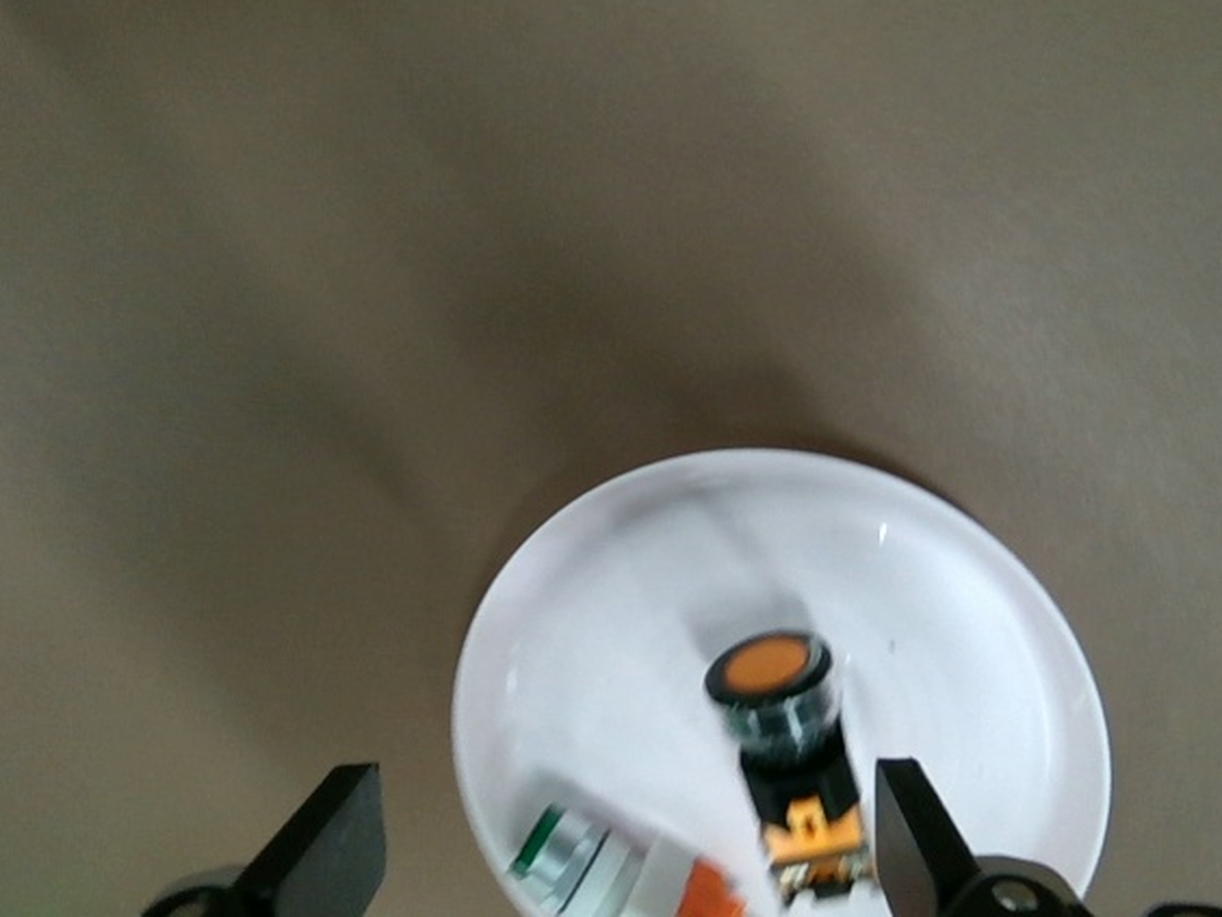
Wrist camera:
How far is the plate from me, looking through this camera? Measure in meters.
0.224 meters.

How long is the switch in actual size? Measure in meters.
0.069 meters.

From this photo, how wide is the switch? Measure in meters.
0.027 meters.

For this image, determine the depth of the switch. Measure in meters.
0.205 meters.

